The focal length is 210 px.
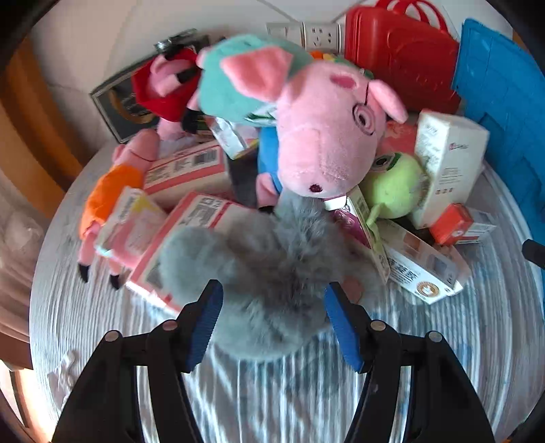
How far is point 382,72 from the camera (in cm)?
26.9

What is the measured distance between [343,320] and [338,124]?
0.101 meters

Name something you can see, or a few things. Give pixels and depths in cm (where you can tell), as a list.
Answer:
- dark box [126, 98]
- pink pig plush [324, 136]: 10.4 cm
- green plush [392, 191]
- grey plush [266, 273]

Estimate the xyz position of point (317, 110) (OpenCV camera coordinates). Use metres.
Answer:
(0.026, -0.068, 0.104)

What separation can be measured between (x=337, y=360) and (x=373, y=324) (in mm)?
101

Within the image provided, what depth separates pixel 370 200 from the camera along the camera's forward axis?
0.430ft

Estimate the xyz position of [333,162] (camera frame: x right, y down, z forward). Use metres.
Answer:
(0.034, -0.036, 0.106)

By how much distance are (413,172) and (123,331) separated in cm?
32.3

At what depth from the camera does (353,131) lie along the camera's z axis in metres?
0.105

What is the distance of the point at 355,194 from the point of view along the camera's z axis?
12.1 centimetres

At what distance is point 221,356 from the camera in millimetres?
157

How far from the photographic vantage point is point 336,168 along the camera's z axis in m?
0.107

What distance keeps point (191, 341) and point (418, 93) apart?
1.675 feet

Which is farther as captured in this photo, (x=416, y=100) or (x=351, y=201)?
(x=416, y=100)

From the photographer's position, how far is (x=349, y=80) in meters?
0.101

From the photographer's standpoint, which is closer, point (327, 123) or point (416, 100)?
point (327, 123)

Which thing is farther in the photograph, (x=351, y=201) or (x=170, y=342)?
(x=351, y=201)

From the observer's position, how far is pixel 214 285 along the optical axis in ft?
0.337
